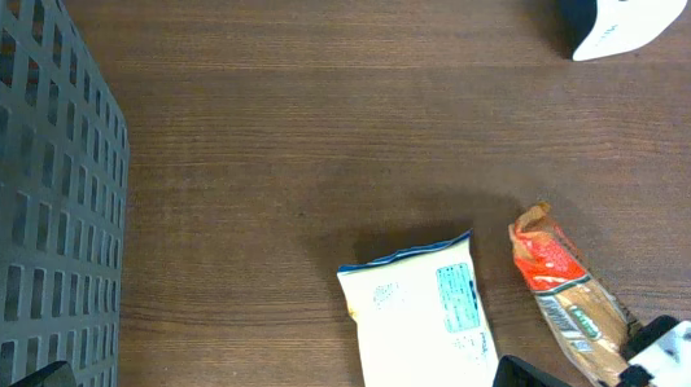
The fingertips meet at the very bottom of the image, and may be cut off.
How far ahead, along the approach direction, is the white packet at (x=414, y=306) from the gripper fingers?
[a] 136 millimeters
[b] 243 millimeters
[b] 243 millimeters

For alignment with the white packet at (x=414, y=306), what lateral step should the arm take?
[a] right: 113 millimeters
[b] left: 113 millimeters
[a] right: 113 millimeters

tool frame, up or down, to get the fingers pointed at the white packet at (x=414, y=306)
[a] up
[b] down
[b] down

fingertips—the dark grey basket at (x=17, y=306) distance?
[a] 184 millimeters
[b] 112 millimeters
[a] 184 millimeters

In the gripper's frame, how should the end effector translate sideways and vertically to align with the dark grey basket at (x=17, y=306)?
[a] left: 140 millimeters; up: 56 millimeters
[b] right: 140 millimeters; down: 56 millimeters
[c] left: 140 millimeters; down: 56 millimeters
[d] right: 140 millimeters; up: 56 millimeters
[c] left: 140 millimeters; down: 56 millimeters

